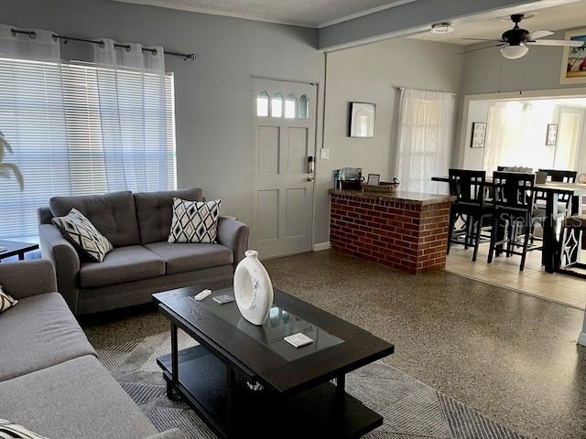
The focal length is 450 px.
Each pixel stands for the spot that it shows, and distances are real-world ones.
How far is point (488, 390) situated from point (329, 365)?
4.04 feet

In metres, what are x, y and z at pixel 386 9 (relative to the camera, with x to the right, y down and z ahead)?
(0.85, -1.90, 4.09)

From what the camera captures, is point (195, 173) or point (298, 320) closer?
point (298, 320)

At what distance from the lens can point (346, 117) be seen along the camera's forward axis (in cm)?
540

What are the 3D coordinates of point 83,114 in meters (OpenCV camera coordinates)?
(-1.75, -0.88, 3.78)

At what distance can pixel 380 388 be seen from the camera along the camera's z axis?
2.46m

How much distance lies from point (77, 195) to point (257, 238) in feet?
6.18

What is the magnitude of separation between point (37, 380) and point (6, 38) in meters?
2.86

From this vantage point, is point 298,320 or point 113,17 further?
point 113,17

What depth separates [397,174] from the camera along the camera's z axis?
5996 millimetres

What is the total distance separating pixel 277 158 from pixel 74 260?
2.56 m

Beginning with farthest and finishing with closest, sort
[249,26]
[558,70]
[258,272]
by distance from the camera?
[558,70]
[249,26]
[258,272]

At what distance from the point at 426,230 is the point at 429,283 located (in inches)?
21.8

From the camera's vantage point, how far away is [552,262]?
15.3ft

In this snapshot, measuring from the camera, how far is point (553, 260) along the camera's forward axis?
4.67 m

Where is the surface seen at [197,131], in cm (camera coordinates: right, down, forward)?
(-93, -86, 438)

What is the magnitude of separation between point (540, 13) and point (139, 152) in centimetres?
425

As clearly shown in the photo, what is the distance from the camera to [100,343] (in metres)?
2.91

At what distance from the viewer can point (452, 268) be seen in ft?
15.7

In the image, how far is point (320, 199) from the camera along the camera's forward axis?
17.7 ft

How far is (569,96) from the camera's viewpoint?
5469 mm

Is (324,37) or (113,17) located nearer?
(113,17)

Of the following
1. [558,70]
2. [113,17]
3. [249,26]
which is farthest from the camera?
[558,70]
